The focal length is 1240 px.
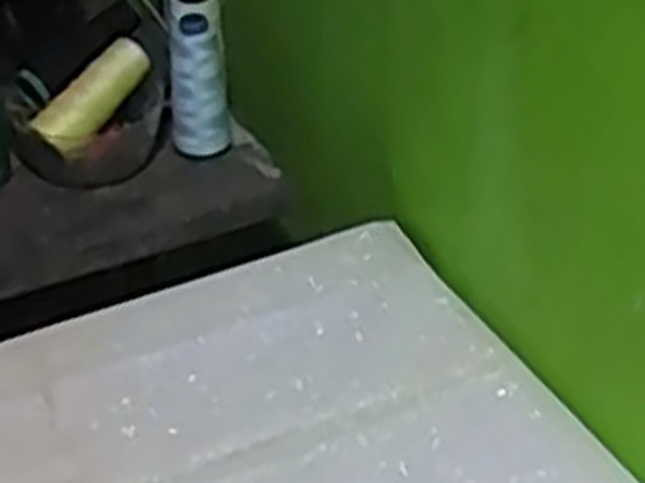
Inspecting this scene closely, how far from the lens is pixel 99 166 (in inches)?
37.89

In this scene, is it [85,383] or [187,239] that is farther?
[187,239]

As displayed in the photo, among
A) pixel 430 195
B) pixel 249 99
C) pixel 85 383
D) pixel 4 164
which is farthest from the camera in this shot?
pixel 249 99

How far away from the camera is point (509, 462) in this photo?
2.384 feet

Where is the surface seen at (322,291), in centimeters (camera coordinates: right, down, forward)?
(0.0, 3.4, 84.8)

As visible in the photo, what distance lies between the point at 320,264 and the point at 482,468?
20.6cm

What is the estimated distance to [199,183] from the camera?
0.99 m

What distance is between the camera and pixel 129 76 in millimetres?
993

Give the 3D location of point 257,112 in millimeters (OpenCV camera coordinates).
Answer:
(-65, -128, 1227)

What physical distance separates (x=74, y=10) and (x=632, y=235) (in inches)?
23.26

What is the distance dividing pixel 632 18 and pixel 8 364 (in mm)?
435

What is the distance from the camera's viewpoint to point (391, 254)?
87.1 centimetres

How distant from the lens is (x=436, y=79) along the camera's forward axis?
84.2cm

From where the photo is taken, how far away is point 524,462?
727 millimetres

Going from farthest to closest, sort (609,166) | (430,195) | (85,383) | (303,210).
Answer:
(303,210), (430,195), (85,383), (609,166)

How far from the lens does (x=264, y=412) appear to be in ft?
2.49

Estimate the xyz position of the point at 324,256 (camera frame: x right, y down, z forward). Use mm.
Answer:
(1, 11, 875)

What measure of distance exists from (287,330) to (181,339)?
71 millimetres

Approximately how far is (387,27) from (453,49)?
110mm

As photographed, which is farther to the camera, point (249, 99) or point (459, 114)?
point (249, 99)

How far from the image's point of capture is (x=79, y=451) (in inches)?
29.13

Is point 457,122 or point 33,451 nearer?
point 33,451

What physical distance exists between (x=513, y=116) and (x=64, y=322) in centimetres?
32.4
